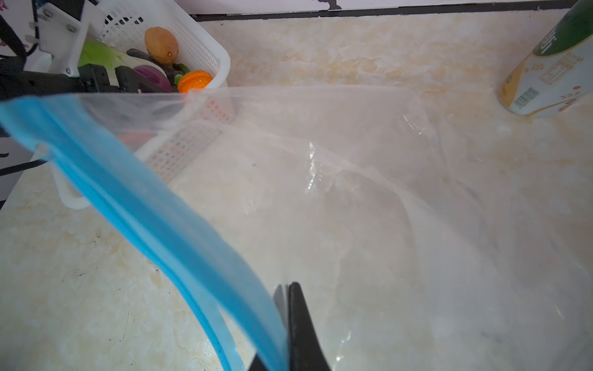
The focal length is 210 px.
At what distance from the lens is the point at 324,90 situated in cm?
33.8

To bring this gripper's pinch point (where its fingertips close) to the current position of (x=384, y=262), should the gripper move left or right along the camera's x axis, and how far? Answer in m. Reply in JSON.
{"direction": "right", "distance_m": 0.116}

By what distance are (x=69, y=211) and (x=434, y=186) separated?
60.9 centimetres

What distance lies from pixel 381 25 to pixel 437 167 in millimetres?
250

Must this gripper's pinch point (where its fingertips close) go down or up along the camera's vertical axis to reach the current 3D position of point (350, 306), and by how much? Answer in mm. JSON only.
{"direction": "down", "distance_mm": 91}

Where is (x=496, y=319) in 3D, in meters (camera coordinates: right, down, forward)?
(0.210, 0.135, 0.208)

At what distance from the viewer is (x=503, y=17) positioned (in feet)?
1.008

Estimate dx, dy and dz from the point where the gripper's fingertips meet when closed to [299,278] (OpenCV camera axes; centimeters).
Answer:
(1.6, 7.0, 16.5)

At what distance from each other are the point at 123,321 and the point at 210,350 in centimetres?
14.4

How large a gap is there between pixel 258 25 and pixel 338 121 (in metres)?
0.277

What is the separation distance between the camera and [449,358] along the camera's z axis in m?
0.207

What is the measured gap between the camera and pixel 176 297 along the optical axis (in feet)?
0.956

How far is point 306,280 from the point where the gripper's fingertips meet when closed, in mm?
180

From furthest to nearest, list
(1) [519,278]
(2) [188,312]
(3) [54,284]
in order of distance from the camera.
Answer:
(3) [54,284] > (2) [188,312] > (1) [519,278]

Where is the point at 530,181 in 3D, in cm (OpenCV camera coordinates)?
(27.7, 0.6, 23.7)

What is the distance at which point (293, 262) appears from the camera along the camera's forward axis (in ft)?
0.870

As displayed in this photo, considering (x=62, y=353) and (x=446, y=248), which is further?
(x=62, y=353)

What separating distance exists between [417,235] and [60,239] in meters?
0.576

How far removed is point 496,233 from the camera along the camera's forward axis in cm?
22.9

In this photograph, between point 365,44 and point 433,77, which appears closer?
point 433,77

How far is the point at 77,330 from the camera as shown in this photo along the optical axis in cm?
31.0

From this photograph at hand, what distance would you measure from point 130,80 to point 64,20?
76 mm

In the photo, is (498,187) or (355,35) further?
(355,35)

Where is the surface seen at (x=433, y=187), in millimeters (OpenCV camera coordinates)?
(182, 14, 258)

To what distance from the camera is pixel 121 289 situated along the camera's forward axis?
315 millimetres

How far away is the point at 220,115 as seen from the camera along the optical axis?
0.337 metres

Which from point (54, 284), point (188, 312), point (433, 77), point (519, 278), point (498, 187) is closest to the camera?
point (519, 278)
